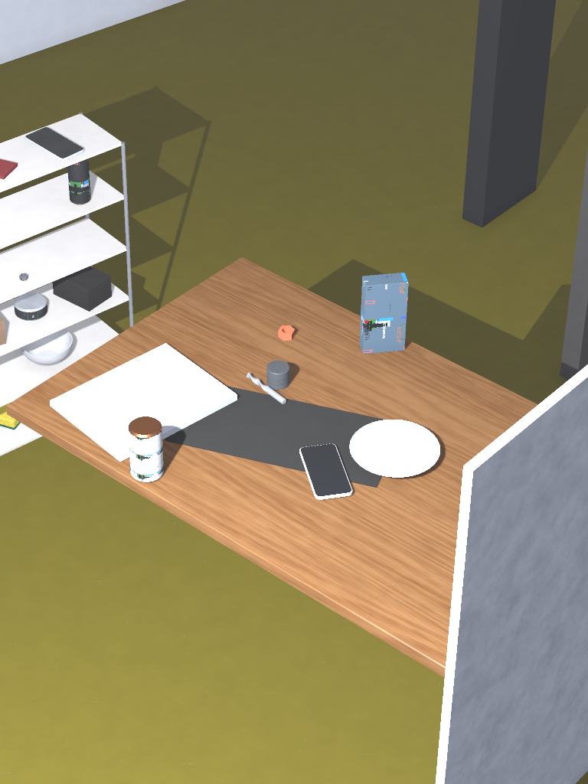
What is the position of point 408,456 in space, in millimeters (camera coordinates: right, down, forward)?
(231, 131, 3865)

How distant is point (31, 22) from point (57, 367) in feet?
6.78

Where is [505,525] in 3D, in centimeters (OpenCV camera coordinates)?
(36.4, 23.0, 329.1)

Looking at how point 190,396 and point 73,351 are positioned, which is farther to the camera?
point 73,351

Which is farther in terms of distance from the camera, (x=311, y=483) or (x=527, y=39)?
(x=527, y=39)

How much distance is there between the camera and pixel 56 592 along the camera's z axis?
4613mm

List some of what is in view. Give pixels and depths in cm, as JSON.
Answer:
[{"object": "can", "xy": [145, 449], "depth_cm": 374.3}]

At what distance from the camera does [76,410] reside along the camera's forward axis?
13.025 ft

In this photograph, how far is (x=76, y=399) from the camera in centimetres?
400.0

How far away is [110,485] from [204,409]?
3.319 ft

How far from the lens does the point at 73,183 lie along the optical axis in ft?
15.65

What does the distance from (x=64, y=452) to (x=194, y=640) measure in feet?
2.54

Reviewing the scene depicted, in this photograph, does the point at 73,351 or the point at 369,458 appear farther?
the point at 73,351

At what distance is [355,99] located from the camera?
6524mm

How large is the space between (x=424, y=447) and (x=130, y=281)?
1374 millimetres

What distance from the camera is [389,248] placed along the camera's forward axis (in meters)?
5.81

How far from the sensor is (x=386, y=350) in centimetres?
415.0

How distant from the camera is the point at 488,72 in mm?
5590
